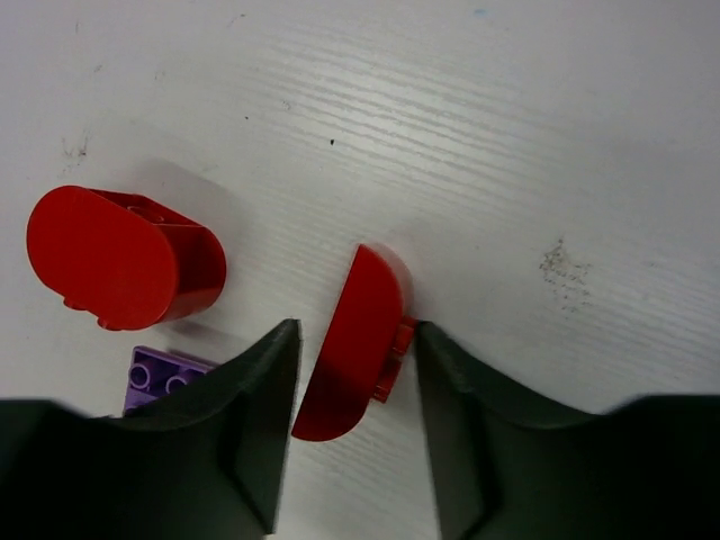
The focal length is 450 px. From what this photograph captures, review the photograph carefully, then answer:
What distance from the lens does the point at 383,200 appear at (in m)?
0.16

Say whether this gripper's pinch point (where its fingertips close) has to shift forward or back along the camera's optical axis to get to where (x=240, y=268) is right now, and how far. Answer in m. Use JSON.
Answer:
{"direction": "forward", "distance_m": 0.021}

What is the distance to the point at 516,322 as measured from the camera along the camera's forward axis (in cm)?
14.8

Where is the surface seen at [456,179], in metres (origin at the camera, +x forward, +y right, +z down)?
(0.150, 0.034, -0.030)

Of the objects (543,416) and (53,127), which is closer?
(543,416)

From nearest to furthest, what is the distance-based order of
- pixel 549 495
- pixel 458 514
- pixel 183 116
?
pixel 549 495 → pixel 458 514 → pixel 183 116

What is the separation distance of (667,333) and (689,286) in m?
0.02

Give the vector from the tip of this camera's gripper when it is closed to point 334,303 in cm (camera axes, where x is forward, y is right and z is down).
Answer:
(1.3, -0.8, -0.8)

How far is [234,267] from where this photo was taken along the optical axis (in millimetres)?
171

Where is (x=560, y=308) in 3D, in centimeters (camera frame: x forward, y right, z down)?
(14.4, 6.7, 1.3)

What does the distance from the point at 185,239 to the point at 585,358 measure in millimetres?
141

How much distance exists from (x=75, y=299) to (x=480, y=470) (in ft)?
0.47

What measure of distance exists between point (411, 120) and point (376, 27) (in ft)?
0.12

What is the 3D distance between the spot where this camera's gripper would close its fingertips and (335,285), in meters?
0.02

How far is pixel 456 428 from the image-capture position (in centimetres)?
8.5

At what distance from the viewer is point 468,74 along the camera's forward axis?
0.15m

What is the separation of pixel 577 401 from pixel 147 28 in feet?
0.69

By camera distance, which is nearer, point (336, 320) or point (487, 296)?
point (336, 320)

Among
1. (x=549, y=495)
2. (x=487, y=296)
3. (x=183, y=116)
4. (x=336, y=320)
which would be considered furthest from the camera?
(x=183, y=116)

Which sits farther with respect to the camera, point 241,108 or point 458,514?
point 241,108

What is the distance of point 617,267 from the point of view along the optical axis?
0.459 ft

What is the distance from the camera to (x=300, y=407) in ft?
0.44

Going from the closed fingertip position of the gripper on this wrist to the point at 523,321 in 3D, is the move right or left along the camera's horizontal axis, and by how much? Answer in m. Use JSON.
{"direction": "right", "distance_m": 0.056}

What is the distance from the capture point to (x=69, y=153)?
18.5 centimetres

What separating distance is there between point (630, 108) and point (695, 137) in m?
0.02

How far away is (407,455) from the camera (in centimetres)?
15.9

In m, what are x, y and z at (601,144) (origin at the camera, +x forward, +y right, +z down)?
(0.139, 0.078, -0.039)
